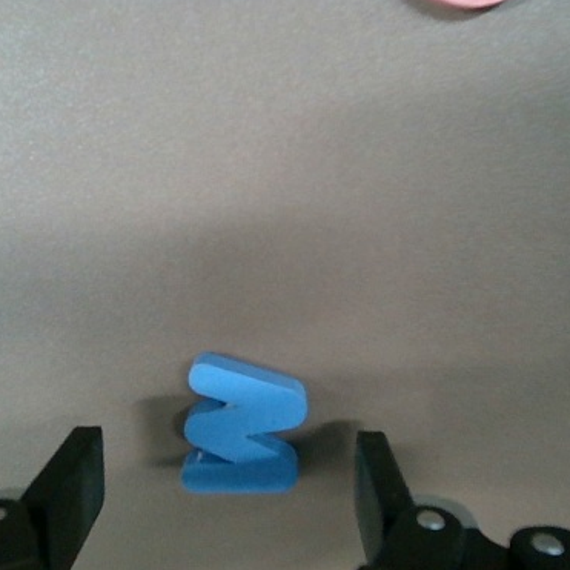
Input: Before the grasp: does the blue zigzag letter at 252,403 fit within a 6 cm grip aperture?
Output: yes
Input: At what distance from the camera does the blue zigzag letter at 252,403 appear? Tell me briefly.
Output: Roughly 15.5 cm.
